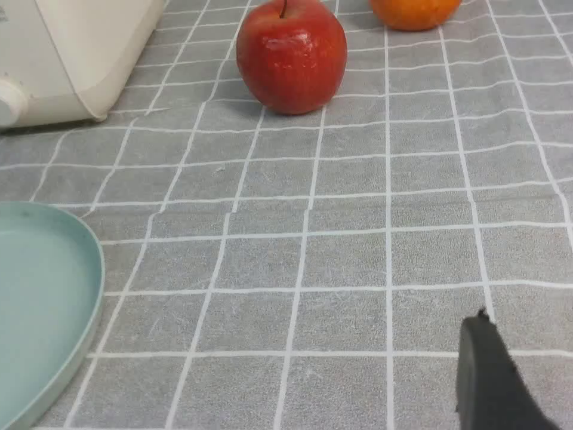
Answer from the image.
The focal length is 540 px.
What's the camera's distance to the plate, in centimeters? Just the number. 30.4
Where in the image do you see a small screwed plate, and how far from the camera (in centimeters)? no small screwed plate in this image
